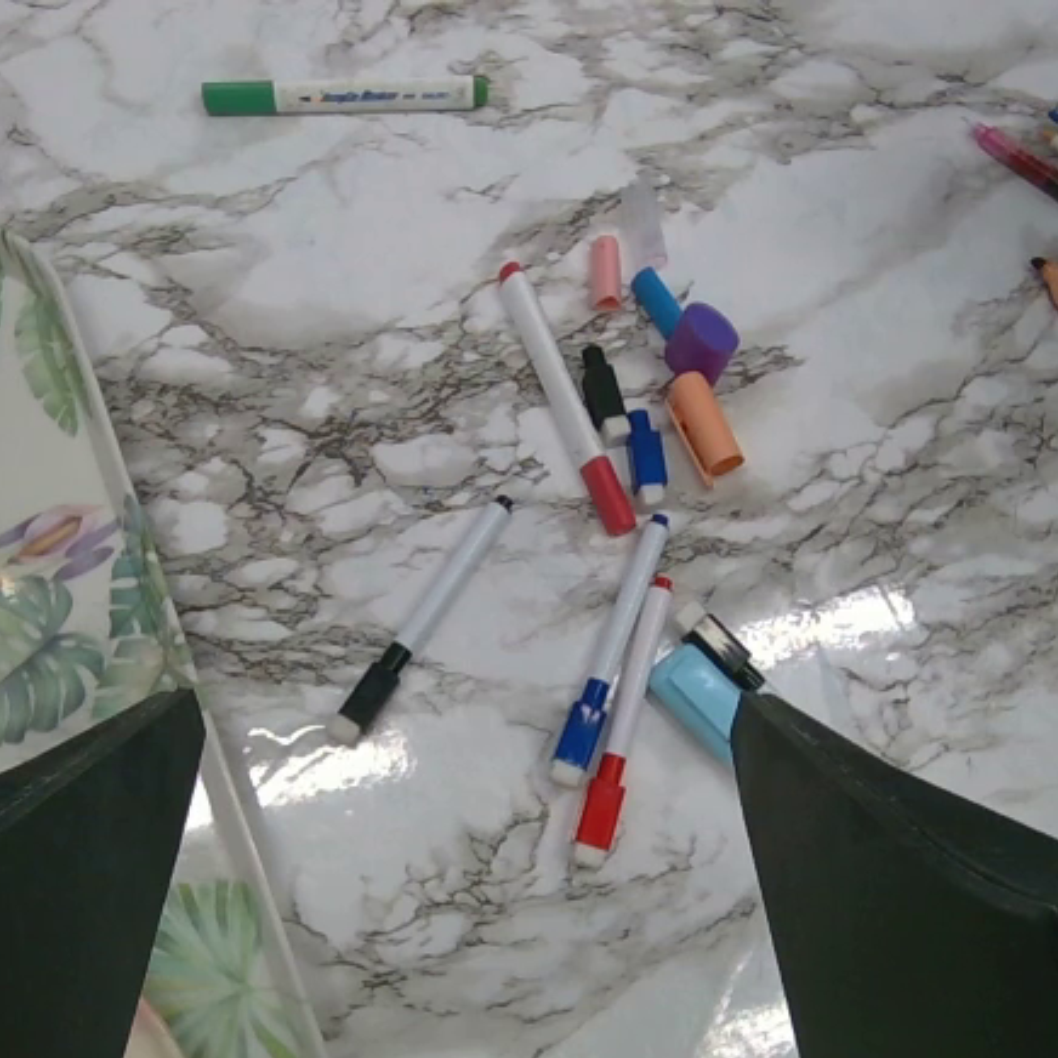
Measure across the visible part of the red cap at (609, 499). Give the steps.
True size ≈ 3.1 cm
Opposite edges: (590, 461), (626, 532)
Size in pixels = √((626 - 590)² + (532 - 461)²) = 80 px
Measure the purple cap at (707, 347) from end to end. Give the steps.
True size ≈ 2.5 cm
Opposite edges: (673, 330), (730, 358)
Size in pixels = √((730 - 673)² + (358 - 330)²) = 64 px
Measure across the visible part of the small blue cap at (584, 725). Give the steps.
True size ≈ 3.3 cm
Opposite edges: (570, 763), (602, 679)
Size in pixels = √((602 - 570)² + (763 - 679)²) = 90 px
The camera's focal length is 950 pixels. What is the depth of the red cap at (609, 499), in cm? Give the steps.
Distance from the camera = focal length × true size / size in pixels = 950 × 3.1 / 80 = 36.8 cm
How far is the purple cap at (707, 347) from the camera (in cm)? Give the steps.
Distance from the camera = focal length × true size / size in pixels = 950 × 2.5 / 64 = 37.1 cm
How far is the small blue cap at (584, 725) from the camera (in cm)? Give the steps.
Distance from the camera = focal length × true size / size in pixels = 950 × 3.3 / 90 = 34.8 cm
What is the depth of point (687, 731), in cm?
35.8
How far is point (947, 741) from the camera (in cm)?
36.6
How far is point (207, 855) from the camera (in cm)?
32.5
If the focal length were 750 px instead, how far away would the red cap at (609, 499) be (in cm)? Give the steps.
Distance from the camera = focal length × true size / size in pixels = 750 × 3.1 / 80 = 29.1 cm
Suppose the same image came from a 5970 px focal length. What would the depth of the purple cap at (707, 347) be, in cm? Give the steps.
Distance from the camera = focal length × true size / size in pixels = 5970 × 2.5 / 64 = 233.2 cm
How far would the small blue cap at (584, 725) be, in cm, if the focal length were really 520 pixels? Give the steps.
Distance from the camera = focal length × true size / size in pixels = 520 × 3.3 / 90 = 19.1 cm
